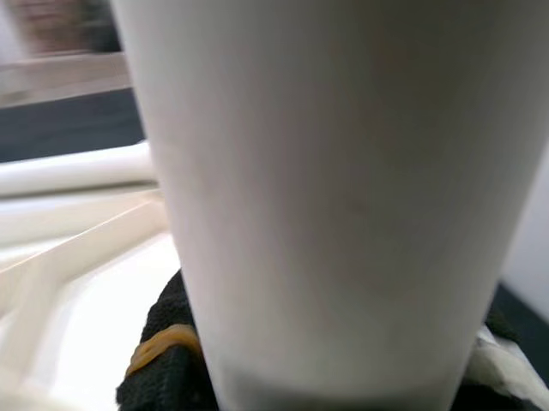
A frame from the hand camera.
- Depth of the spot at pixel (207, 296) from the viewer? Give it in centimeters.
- around 6 cm
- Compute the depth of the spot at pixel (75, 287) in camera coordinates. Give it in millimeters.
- around 265 mm
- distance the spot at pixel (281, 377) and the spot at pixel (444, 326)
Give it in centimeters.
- around 3 cm
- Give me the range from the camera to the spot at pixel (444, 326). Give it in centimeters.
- around 6 cm
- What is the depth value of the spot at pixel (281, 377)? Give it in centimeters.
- around 6 cm
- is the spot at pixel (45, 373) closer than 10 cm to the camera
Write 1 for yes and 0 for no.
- 0
